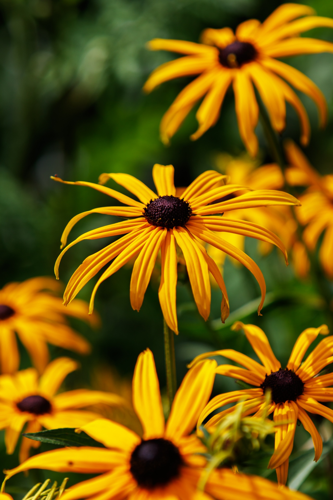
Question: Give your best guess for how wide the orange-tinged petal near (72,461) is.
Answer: 0.007 metres

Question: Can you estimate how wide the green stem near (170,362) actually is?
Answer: 0.003 metres

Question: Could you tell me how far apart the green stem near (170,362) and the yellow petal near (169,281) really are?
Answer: 0.032 metres

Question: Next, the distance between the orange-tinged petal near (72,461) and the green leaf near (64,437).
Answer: 0.017 metres

